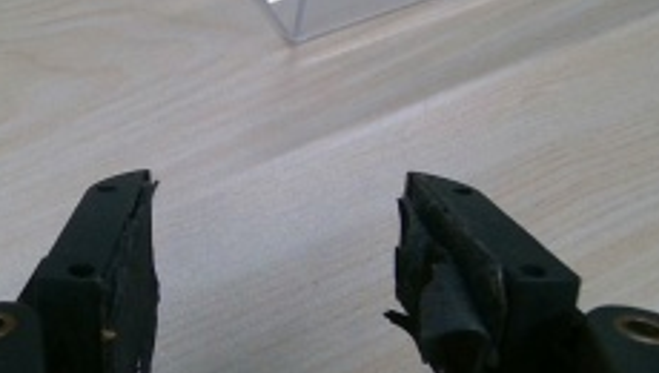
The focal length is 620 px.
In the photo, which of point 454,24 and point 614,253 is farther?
point 454,24

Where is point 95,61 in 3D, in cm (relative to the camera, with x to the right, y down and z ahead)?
(-6.9, -3.7, 17.6)

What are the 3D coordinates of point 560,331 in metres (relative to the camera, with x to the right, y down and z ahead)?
(0.026, 0.017, 0.077)

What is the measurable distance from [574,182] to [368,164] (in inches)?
2.22

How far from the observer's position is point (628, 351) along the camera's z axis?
69mm

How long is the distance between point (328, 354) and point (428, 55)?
100 mm

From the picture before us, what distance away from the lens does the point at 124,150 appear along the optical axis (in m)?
0.162

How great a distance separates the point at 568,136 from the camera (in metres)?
0.190

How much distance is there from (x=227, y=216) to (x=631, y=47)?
0.467 feet

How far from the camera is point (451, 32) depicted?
0.205 m

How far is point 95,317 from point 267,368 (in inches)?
2.97

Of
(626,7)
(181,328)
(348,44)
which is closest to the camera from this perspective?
(181,328)

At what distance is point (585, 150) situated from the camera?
18.8cm

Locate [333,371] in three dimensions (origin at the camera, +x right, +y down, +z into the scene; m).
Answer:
(0.000, 0.042, 0.142)

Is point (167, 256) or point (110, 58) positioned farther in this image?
point (110, 58)

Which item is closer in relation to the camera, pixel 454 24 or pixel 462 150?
pixel 462 150

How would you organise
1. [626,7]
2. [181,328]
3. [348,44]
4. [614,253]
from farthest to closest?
[626,7] > [348,44] > [614,253] > [181,328]

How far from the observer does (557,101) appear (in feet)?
0.644

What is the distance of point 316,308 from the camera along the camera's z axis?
0.489 feet

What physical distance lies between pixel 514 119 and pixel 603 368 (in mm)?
130

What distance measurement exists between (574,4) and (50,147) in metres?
0.173

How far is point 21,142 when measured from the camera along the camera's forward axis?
0.158 meters

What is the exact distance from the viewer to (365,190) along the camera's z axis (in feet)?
0.553
